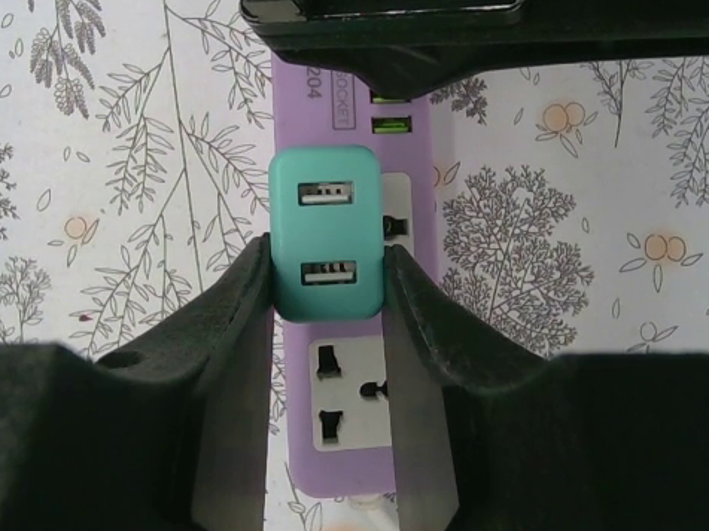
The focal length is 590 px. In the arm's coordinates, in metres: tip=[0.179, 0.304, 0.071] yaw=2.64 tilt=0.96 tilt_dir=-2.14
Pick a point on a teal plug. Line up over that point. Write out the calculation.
Teal plug: at (325, 232)
Going straight down, the gripper lands at: (332, 255)
Offset right in the image ~ -0.003 m
Offset up in the image ~ 0.006 m
Image right, in the arm's axes = (cos(yaw), sin(yaw)) = (cos(2.64), sin(2.64)) = (-0.877, 0.481)
Image up, in the arm's axes = (-sin(yaw), cos(yaw)) = (-0.481, -0.877)
Move = offset right * image right + offset up * image up = -0.003 * (-0.877, 0.481) + 0.006 * (-0.481, -0.877) = (0.000, -0.007) m
Goal = tip + move = (0.179, 0.304) + (0.000, -0.007) = (0.179, 0.297) m
Length of the move = sqrt(0.000**2 + (-0.007)**2) = 0.007 m
Already lined up (within 0.02 m)? 0.007 < 0.02, so yes
